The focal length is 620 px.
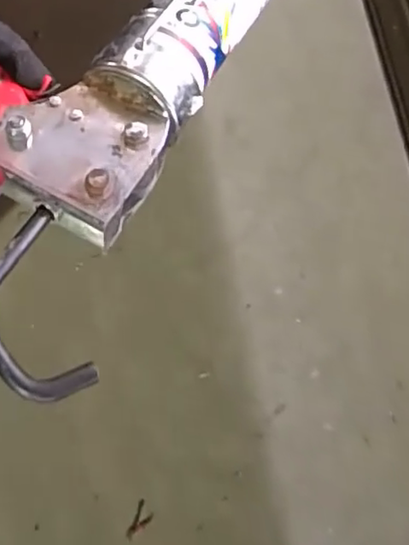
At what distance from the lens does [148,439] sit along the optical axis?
23.14 inches

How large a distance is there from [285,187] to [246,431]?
0.21 meters

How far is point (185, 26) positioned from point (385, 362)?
39.1cm

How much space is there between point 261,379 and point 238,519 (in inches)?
4.33

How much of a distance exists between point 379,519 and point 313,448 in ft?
0.23

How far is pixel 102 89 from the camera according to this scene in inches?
10.65

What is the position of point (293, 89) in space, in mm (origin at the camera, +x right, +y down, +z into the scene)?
(85, -174, 591)

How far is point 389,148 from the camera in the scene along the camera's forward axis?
0.59m

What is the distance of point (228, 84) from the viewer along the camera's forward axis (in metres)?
0.58

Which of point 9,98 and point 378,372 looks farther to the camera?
point 378,372

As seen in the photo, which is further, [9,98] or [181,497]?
[181,497]

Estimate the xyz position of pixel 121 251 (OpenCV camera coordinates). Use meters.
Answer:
(-0.076, -0.021, 0.574)

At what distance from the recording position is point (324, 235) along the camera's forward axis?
23.72 inches

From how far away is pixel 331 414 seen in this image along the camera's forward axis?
603 millimetres

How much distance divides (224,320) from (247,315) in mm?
20

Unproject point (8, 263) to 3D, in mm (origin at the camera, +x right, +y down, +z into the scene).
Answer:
(-76, -3, 238)

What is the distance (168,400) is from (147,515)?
0.298 feet

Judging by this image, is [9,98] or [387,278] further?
[387,278]

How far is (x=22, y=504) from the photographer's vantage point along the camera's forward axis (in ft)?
1.86

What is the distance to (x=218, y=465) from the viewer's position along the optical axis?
1.915 feet

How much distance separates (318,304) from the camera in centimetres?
59.5
